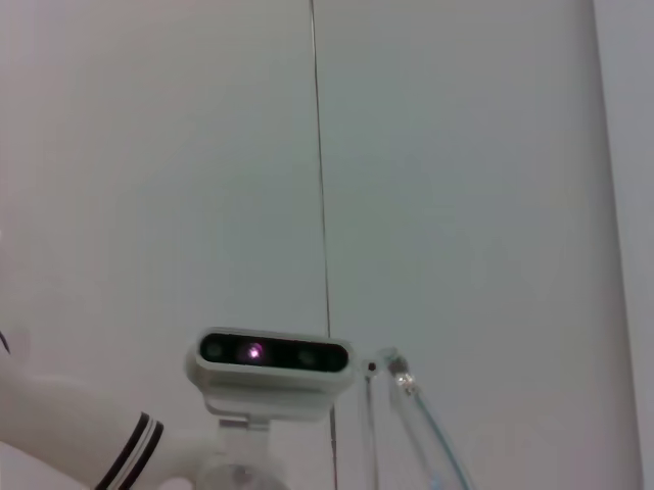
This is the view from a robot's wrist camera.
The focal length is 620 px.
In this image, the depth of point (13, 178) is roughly 613 mm.
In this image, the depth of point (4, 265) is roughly 606 mm.
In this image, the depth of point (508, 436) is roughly 653 mm.
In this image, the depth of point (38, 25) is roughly 625 mm.
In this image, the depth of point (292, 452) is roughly 636 mm.
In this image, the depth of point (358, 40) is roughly 656 mm.
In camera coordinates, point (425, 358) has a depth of 645 mm.
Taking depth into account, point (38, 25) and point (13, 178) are 156 mm apart.
